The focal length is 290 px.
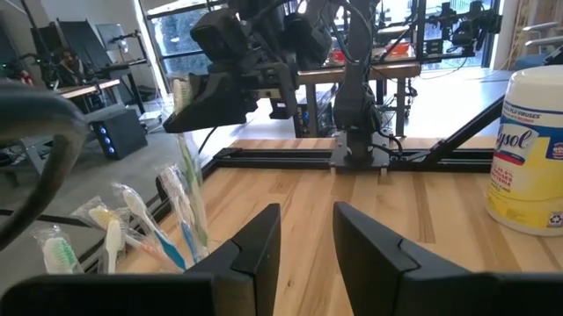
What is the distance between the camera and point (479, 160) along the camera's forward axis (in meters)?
0.560

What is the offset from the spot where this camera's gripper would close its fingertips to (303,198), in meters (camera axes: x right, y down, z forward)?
(0.031, 0.056, 0.455)

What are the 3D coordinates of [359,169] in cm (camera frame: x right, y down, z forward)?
(16.5, 2.0, 61.9)

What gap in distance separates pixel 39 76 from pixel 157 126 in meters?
1.491

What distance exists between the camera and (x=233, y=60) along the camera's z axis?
12.72 inches

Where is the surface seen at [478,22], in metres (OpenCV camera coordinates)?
(1.069, -0.761, 1.546)

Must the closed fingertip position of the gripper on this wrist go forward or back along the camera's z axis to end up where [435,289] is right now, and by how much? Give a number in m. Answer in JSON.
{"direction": "back", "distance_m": 0.062}

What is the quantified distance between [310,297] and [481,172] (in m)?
0.428

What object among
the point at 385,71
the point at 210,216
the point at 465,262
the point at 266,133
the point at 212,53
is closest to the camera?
the point at 212,53

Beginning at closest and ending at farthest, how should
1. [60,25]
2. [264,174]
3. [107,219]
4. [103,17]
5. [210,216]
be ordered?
[107,219] → [210,216] → [264,174] → [60,25] → [103,17]

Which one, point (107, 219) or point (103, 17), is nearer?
point (107, 219)

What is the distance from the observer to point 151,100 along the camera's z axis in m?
4.989

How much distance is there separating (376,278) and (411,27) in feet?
7.009

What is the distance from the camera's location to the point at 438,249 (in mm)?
399

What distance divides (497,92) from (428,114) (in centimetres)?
110.6

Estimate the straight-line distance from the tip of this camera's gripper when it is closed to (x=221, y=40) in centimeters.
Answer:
25.8

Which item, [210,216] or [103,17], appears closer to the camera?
[210,216]

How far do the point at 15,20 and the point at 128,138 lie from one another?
81.77 inches

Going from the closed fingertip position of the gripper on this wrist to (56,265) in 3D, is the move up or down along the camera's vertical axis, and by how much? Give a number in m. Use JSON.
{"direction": "down", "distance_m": 0.073}

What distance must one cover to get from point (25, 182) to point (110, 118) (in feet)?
3.694

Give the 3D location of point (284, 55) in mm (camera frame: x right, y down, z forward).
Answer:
(2, -138, 374)

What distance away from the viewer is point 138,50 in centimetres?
432.0

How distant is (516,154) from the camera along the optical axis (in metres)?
0.370

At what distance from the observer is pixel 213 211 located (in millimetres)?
571

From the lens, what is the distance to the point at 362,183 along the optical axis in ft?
1.914

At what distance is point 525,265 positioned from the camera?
1.165 ft
